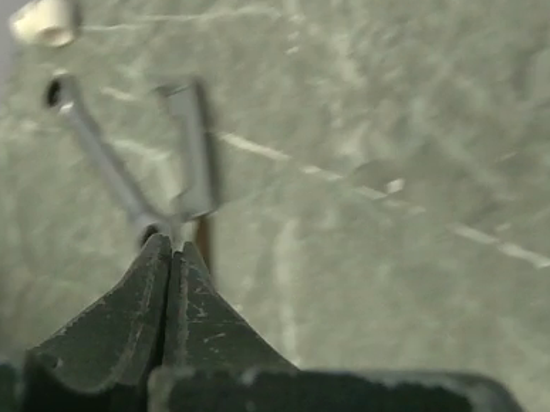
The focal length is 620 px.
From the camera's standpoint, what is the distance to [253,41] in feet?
1.414

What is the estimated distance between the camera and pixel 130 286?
10.8 centimetres

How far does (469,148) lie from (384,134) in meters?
0.049

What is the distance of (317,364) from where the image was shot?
0.358 meters

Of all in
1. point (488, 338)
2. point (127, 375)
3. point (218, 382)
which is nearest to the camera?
point (218, 382)

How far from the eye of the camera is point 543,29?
324mm

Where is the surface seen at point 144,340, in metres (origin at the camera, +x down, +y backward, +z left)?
(0.019, -0.086, 0.019)

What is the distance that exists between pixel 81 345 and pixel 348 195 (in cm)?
29.5

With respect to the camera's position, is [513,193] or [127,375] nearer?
[127,375]

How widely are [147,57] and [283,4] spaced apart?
132mm

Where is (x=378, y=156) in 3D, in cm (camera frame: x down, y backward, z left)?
(-2.8, -36.1, -5.8)

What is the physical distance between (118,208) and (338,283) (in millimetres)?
201

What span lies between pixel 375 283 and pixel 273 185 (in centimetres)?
9.4

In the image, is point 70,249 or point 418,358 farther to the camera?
point 70,249

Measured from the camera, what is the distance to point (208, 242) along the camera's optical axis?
1.377ft

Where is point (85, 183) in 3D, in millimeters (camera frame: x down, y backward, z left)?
(-18, -504, 160)

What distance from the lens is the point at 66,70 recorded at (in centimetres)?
55.3

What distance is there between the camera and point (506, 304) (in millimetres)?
311

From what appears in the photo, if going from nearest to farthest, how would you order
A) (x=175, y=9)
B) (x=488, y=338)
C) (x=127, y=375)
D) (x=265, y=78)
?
(x=127, y=375)
(x=488, y=338)
(x=265, y=78)
(x=175, y=9)

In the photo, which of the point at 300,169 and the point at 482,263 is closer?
the point at 482,263

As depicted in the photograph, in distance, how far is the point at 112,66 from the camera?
514 mm

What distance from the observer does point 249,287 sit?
395mm
